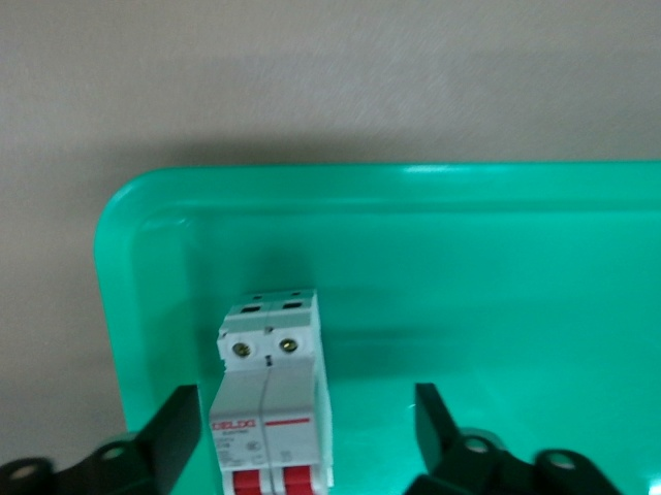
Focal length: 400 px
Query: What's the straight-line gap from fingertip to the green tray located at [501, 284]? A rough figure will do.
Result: About 10 centimeters
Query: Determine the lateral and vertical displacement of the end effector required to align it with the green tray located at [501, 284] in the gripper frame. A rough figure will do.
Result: Right: 9 centimeters and up: 4 centimeters
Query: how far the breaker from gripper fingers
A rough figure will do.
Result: About 4 centimeters
